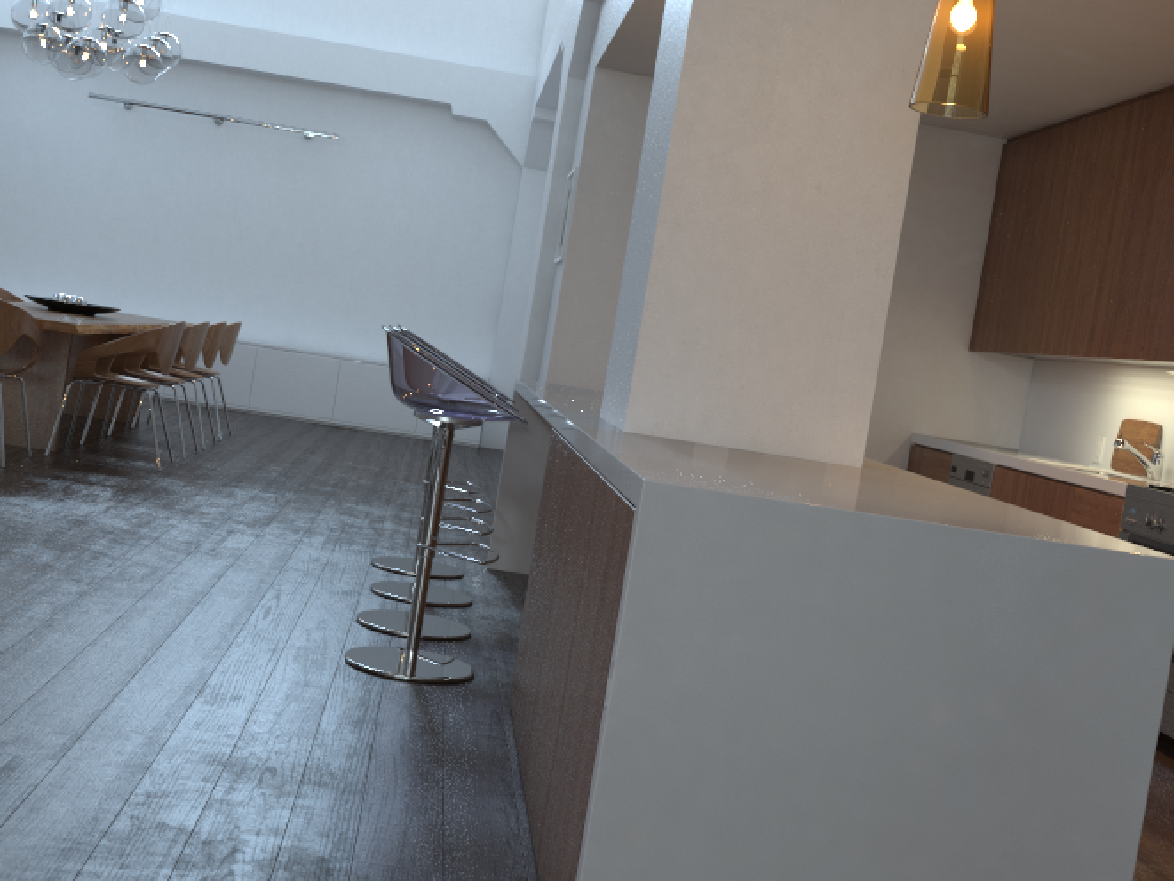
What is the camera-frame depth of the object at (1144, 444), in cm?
711.5
